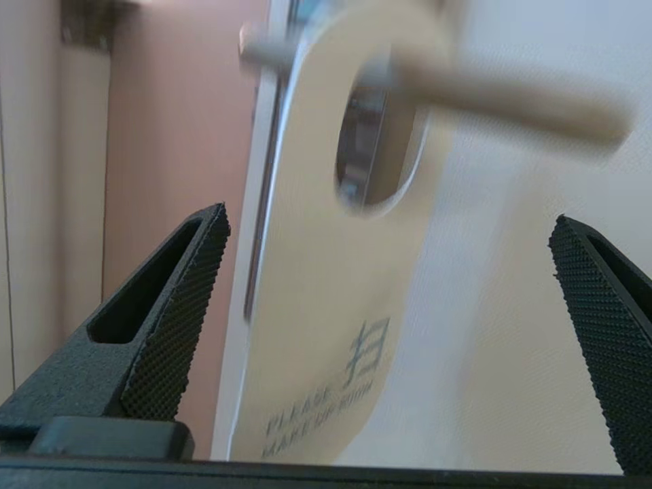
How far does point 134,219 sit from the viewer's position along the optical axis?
0.498 metres

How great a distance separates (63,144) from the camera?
48.7cm

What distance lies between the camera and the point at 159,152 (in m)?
0.448

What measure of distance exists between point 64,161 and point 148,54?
15.8 centimetres

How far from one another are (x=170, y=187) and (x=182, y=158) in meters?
0.032

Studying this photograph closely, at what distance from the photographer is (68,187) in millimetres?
505

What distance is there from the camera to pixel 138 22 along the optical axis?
44.6 cm

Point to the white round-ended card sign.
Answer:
(328, 299)

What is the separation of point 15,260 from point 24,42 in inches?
8.73

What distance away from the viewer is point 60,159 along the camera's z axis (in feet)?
1.606

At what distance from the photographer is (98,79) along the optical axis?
492 millimetres

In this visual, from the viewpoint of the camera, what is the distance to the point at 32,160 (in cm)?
46.9

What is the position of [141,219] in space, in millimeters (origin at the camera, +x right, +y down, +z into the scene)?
(-199, -28, 487)

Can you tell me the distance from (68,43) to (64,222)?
7.55 inches

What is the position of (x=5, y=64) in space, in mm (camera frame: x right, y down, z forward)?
(-302, -170, 428)

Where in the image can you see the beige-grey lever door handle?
(511, 102)
